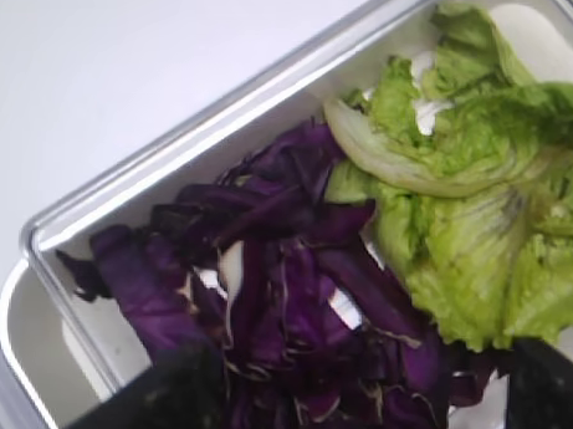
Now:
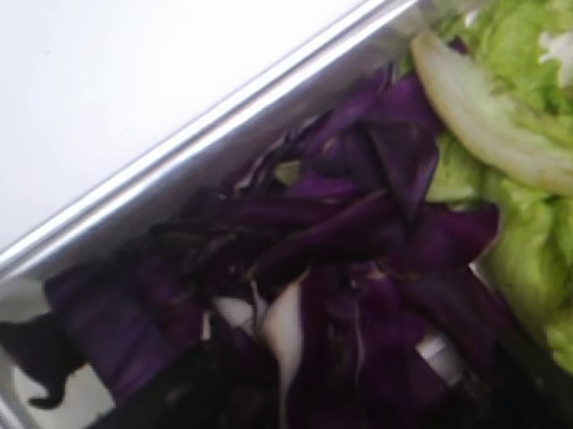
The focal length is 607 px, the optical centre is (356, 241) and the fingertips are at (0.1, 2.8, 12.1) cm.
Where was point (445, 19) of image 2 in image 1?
[351, 93]
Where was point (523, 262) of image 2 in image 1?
[396, 239]
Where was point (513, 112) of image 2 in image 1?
[386, 143]
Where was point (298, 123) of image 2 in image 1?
[251, 151]
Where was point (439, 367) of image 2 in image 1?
[345, 317]
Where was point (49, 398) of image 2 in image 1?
[85, 294]
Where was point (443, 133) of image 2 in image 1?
[345, 160]
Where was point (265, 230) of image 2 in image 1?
[224, 208]
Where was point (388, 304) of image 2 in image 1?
[305, 264]
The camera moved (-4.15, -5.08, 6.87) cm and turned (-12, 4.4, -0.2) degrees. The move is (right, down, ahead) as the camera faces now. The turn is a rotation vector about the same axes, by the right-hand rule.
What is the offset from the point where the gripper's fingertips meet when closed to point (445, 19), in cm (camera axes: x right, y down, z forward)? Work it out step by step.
In image 1: (351, 93)
Lens distortion: small
With the camera's turn undone = (351, 93) rotated by (12, -4.4, 0.2) degrees = (303, -52)
Disparity in x = 303 - 445 = -142 px
Pixels from centre = 303 - 356 = -53 px
Depth = (focal length · move right - pixels from centre · move ahead) / disparity = (607 · (-4.15) - (-53) · 6.87) / (-142) = (-2519.05 - (-364.11)) / (-142) = -2154.94 / (-142) = 15.2 cm
Right of the camera = (x - centre x) · depth / focal length = (445 - 356) · 15.2 / 607 = 2.2 cm
Down from the camera = (y - centre y) · depth / focal length = (19 - 241) · 15.2 / 607 = -5.6 cm
Offset = (right, down, depth) - fingertips = (2.2, -5.6, 15.2) - (0.1, 2.8, 12.1) = (2.1, -8.4, 3.1) cm
Between the fingers? no
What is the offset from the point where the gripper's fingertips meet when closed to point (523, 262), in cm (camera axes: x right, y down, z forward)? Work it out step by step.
In image 1: (396, 239)
Lens distortion: small
With the camera's turn undone = (396, 239) rotated by (12, -4.4, 0.2) degrees = (350, 110)
Disparity in x = 350 - 523 = -173 px
Pixels from centre = 350 - 356 = -6 px
Depth = (focal length · move right - pixels from centre · move ahead) / disparity = (607 · (-4.15) - (-6) · 6.87) / (-173) = (-2519.05 - (-41.22)) / (-173) = -2477.83 / (-173) = 14.3 cm
Right of the camera = (x - centre x) · depth / focal length = (523 - 356) · 14.3 / 607 = 3.9 cm
Down from the camera = (y - centre y) · depth / focal length = (262 - 241) · 14.3 / 607 = 0.5 cm
Offset = (right, down, depth) - fingertips = (3.9, 0.5, 14.3) - (0.1, 2.8, 12.1) = (3.8, -2.3, 2.2) cm
Between the fingers? no
